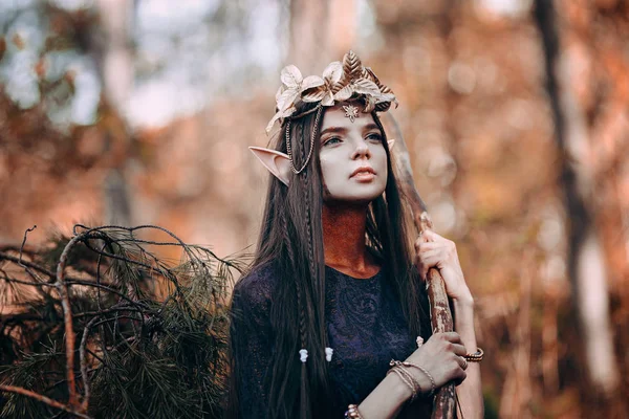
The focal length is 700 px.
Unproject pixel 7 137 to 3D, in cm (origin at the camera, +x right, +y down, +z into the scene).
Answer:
(-213, -50, 483)

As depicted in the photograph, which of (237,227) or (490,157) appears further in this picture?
(237,227)

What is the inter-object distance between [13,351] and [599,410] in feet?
15.3

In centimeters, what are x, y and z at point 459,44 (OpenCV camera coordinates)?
(299, -340, 1433)

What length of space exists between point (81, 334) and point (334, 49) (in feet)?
12.4

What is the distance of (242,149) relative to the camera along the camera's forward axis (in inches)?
702

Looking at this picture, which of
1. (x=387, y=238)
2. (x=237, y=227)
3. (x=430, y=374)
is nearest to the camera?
(x=430, y=374)

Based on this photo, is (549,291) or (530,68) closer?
(549,291)

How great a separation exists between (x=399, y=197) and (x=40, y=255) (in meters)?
1.63

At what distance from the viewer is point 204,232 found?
2056 centimetres

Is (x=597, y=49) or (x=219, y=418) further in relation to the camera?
(x=597, y=49)

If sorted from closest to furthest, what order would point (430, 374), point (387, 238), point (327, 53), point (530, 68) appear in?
1. point (430, 374)
2. point (387, 238)
3. point (327, 53)
4. point (530, 68)

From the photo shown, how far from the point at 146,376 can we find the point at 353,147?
1046 mm

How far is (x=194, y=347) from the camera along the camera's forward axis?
238 cm

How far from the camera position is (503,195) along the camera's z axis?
13.8 metres

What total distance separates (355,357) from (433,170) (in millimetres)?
4025

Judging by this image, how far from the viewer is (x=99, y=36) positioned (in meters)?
9.02

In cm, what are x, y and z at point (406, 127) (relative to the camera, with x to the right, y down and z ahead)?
(162, -146, 1230)

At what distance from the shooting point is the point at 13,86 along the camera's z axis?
476 cm

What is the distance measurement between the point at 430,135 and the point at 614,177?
6695 mm

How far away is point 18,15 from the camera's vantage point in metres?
6.91

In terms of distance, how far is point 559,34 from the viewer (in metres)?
7.06

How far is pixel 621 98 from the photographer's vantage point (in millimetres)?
7363
